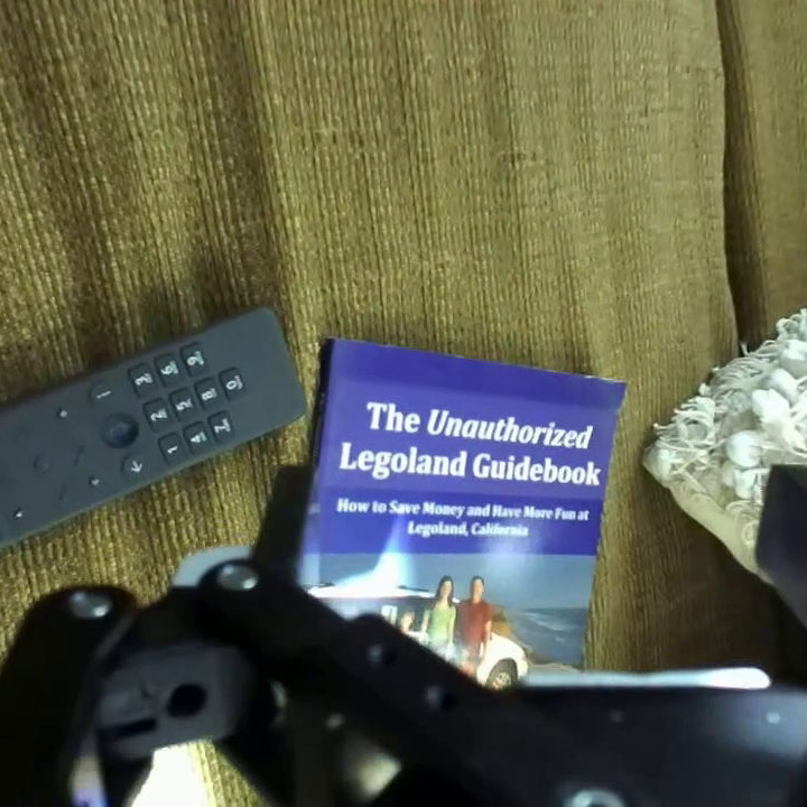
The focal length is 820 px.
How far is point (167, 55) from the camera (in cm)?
29.0
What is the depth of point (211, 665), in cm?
11.3
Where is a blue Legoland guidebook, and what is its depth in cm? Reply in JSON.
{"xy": [458, 511], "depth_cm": 36.5}
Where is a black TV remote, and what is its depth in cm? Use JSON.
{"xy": [26, 471], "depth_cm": 27.3}
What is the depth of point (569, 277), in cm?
39.1
